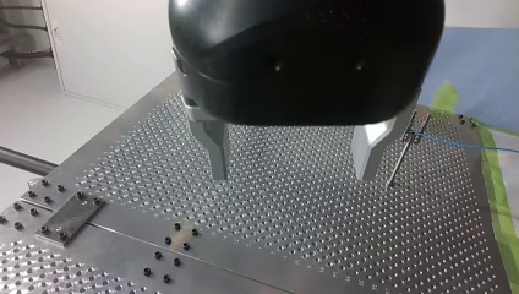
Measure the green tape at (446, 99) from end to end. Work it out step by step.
Actual size ≈ 7.6 cm
Edges: (441, 111), (452, 85)
Size in pixels = sqrt((452 - 441)^2 + (111 - 85)^2) = 28 px
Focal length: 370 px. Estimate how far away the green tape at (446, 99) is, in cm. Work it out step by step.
Depth = focal length * actual size / size in pixels = 370 * 7.6 / 28 = 100.4 cm
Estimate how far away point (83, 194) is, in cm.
61.7
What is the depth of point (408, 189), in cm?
75.4
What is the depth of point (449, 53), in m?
1.309
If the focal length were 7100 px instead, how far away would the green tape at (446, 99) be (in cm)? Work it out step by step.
Depth = focal length * actual size / size in pixels = 7100 * 7.6 / 28 = 1927.1 cm
